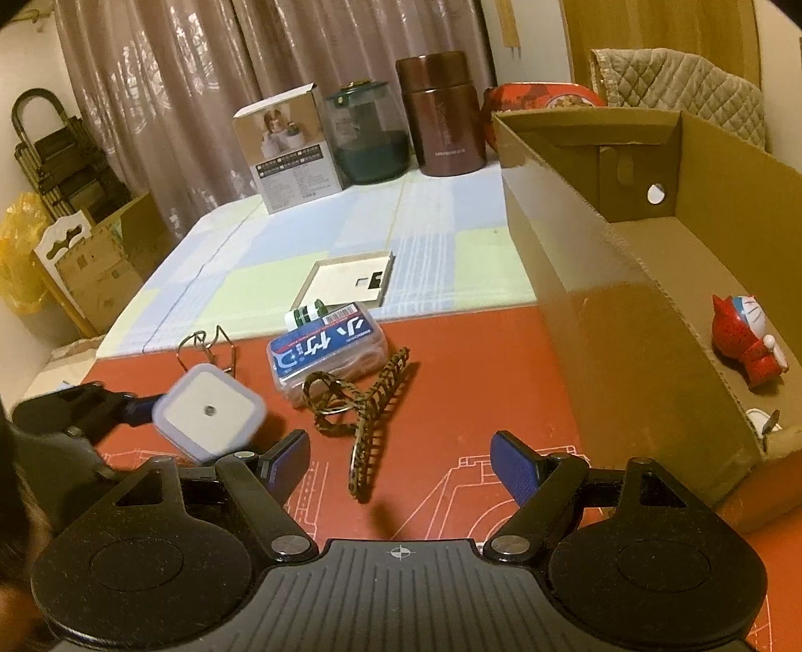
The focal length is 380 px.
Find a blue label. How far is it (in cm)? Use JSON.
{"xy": [329, 351], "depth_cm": 25.6}
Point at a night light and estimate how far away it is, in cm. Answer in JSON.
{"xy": [208, 411], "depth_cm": 22.1}
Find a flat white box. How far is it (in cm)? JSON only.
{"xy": [350, 276], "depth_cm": 37.0}
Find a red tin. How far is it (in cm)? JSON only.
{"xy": [542, 98], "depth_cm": 43.3}
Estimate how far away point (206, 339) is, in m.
0.357
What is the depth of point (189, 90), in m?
1.115
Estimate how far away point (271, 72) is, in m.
1.046
